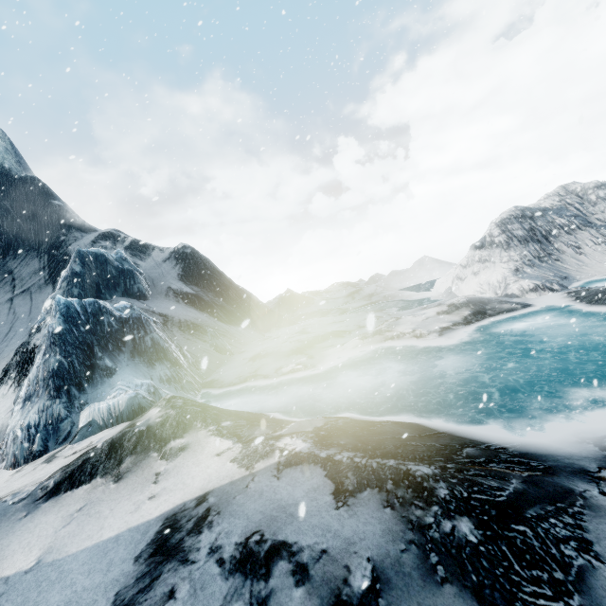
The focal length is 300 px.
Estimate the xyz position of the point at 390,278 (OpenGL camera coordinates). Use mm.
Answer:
(16991, 4684, -58781)

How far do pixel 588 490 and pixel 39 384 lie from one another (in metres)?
16.3

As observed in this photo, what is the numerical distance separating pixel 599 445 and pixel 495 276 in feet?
51.9

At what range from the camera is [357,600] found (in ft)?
8.85

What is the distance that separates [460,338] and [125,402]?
12465 mm

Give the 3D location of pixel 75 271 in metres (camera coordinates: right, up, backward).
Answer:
(-15.27, 2.13, -20.31)

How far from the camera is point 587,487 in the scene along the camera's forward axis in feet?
11.9

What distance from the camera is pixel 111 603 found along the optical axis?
3.54 metres

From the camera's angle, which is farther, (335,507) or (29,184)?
(29,184)

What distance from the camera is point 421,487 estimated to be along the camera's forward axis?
349 cm

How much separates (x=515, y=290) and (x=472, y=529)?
642 inches

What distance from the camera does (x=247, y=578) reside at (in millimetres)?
3172

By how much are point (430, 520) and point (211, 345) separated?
18218 millimetres

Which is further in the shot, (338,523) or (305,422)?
(305,422)

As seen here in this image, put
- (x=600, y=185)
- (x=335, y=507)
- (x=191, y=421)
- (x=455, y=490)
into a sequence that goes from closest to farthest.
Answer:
(x=455, y=490) < (x=335, y=507) < (x=191, y=421) < (x=600, y=185)

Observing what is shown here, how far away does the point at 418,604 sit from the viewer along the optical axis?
100 inches

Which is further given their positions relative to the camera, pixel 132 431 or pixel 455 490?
pixel 132 431

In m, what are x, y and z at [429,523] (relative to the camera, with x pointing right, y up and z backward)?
(1.30, -2.27, -3.12)

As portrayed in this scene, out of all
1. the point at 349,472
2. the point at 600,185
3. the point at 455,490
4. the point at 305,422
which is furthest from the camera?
the point at 600,185

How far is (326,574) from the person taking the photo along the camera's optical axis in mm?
2971

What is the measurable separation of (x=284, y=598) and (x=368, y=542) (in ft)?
3.14

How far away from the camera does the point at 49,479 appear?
691 cm

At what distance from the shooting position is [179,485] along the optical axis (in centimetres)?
550
